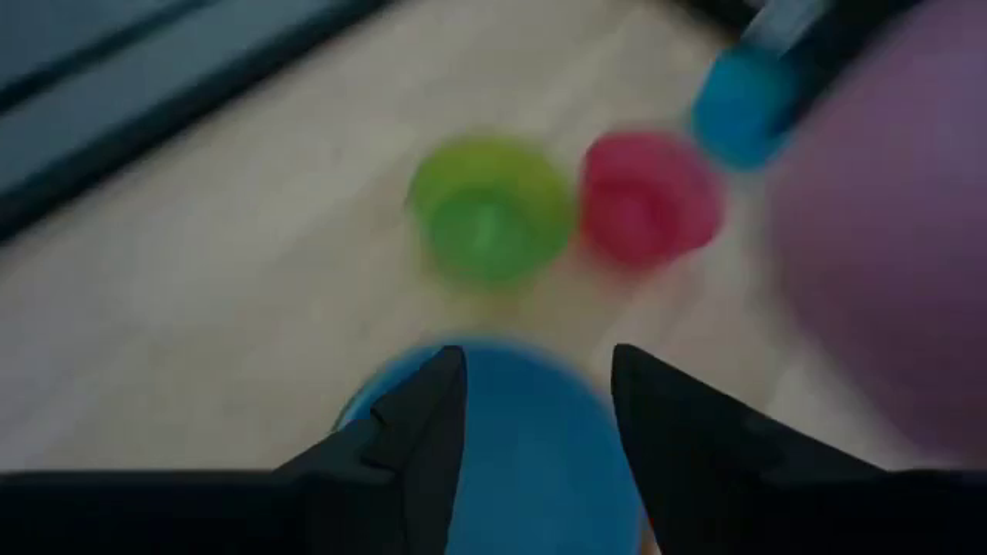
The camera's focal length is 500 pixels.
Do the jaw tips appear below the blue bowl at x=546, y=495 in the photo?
No.
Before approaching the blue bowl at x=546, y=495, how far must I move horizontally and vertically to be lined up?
The in-plane displacement between the gripper axis and the blue bowl at x=546, y=495 amounts to 1.8 centimeters to the right and 16.1 centimeters down.
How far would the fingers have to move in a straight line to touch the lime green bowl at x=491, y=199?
The lime green bowl at x=491, y=199 lies roughly 31.1 centimeters from the fingertips.
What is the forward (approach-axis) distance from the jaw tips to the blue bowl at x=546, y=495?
Looking down the gripper's axis, the fingertips are behind the blue bowl at x=546, y=495 by 13.4 centimeters.
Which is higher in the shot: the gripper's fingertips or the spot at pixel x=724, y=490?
The gripper's fingertips are higher in the shot.
